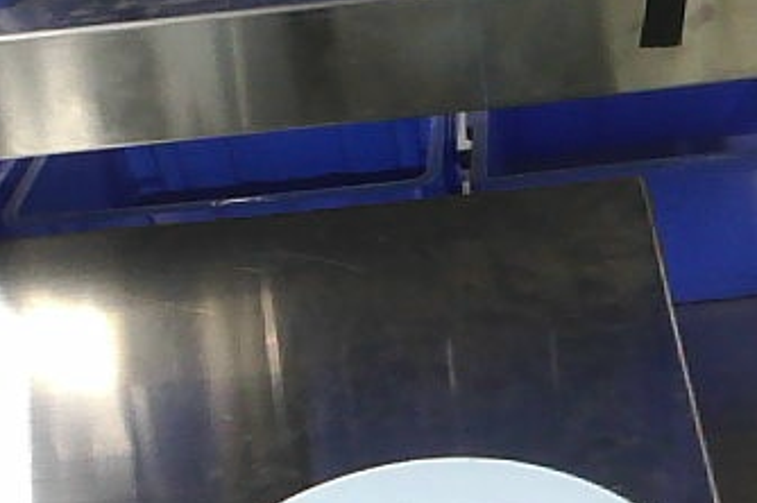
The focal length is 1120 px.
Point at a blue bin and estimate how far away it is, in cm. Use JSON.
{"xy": [123, 191], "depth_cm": 123.6}
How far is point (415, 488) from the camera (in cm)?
38.0
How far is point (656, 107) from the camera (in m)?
1.19
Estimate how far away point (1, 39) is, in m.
0.50
